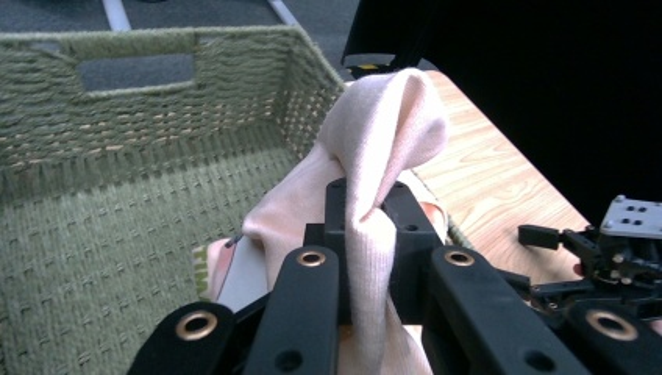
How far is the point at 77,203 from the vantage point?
0.27m

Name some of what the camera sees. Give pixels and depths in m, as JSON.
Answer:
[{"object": "basket floor", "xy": [102, 235], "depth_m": 0.261}, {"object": "cloth", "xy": [375, 157], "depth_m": 0.090}]

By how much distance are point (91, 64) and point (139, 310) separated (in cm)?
129.8

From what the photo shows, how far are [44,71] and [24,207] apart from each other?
108mm

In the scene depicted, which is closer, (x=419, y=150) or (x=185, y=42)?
(x=419, y=150)

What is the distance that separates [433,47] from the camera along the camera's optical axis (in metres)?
1.53

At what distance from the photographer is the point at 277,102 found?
35.5cm

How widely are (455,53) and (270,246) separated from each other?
153.9 cm

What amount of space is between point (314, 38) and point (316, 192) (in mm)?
1697

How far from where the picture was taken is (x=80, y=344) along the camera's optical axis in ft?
0.72

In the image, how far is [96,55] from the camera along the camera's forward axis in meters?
0.23

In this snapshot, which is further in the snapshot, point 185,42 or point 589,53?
point 589,53

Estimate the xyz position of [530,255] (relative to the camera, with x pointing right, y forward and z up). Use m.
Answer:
(0.229, 0.389, -0.078)

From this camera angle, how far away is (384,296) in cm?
8.5

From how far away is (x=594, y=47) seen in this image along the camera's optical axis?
40.46 inches

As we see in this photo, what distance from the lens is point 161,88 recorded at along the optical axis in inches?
10.86

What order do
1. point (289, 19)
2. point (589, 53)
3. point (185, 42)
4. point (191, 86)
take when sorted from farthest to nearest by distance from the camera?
point (289, 19) > point (589, 53) > point (191, 86) > point (185, 42)

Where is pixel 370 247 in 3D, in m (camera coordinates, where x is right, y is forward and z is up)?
(0.009, 0.081, -0.014)
